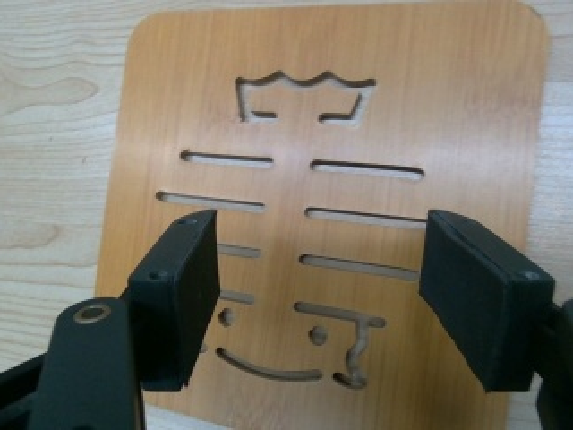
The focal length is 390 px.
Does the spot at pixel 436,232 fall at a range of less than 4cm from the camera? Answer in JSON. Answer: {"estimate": false}
